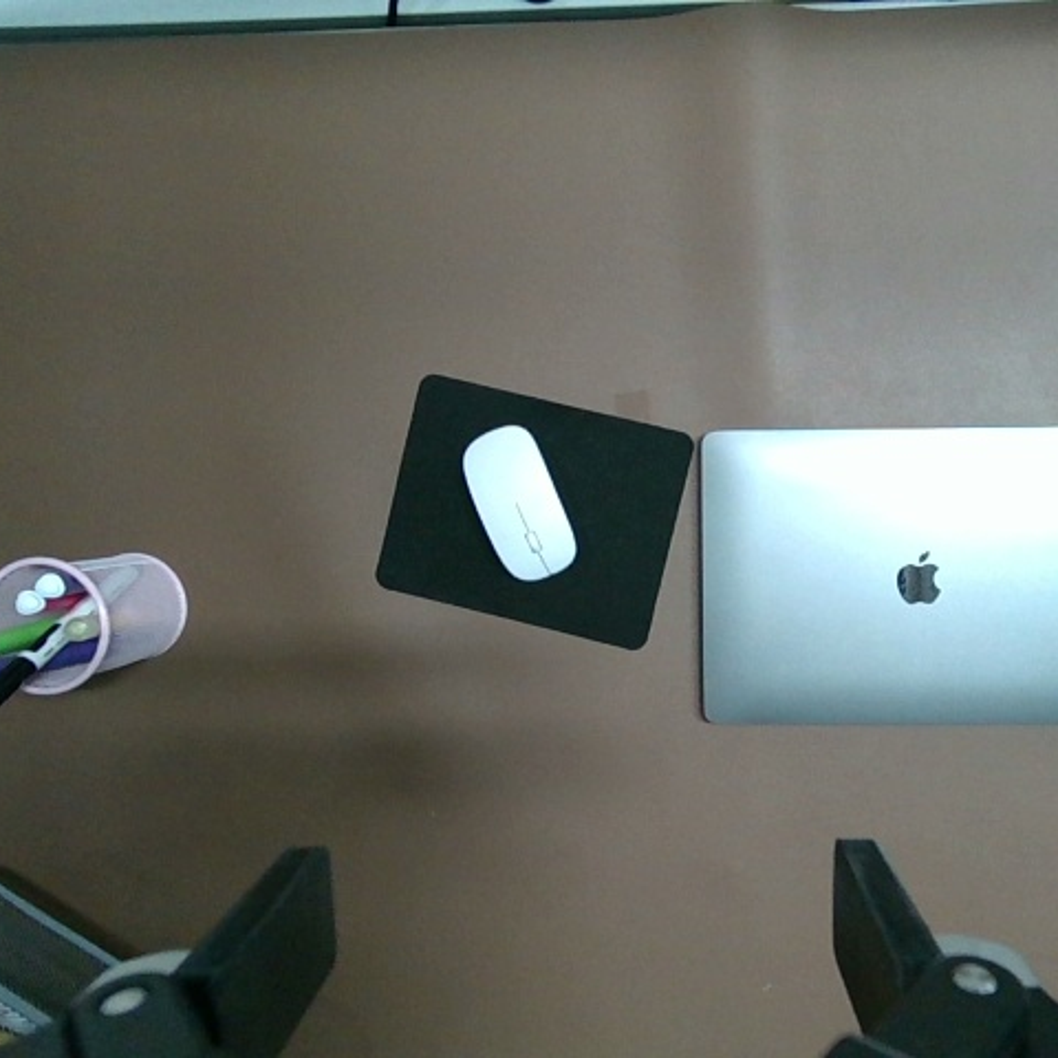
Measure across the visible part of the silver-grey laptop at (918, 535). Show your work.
Real size ~ 20.7 cm
Edges: (918, 430), (918, 721)
Size in the image = 721 - 430 = 291 px
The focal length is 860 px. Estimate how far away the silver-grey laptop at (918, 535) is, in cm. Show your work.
Distance from the camera = focal length * real size / size in the image = 860 * 20.7 / 291 = 61.2 cm
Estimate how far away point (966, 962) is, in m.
0.110
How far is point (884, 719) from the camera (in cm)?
61.1
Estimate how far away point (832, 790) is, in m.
0.622
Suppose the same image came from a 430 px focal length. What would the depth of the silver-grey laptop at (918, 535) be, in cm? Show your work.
Distance from the camera = focal length * real size / size in the image = 430 * 20.7 / 291 = 30.6 cm
